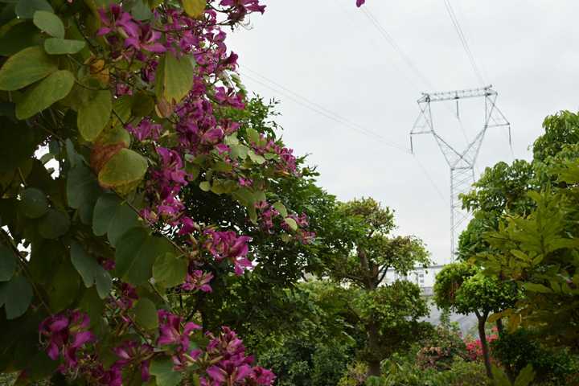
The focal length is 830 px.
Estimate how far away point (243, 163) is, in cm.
150.8
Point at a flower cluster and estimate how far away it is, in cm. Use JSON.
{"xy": [66, 337], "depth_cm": 135.3}
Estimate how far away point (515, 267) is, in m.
1.54
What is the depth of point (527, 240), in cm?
150.8
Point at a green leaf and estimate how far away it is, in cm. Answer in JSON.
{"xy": [82, 191], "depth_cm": 134.4}
